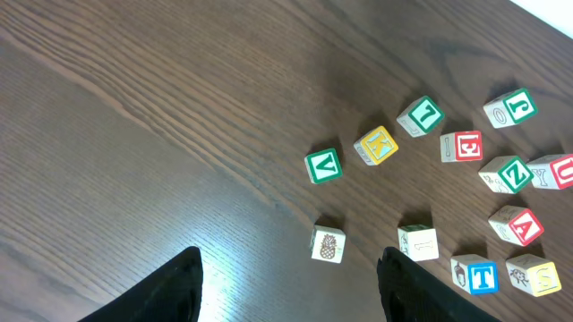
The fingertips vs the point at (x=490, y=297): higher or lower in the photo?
higher

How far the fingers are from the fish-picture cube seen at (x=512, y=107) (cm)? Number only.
32.8

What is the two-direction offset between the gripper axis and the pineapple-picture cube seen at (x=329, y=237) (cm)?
right by 4.1, down by 12.5

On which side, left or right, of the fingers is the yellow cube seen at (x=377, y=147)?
right

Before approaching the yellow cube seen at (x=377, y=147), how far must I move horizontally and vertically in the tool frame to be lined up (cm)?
right by 9.1, down by 4.6

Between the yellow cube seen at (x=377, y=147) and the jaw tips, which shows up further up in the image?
the yellow cube seen at (x=377, y=147)

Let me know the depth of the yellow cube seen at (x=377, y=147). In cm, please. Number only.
29.8

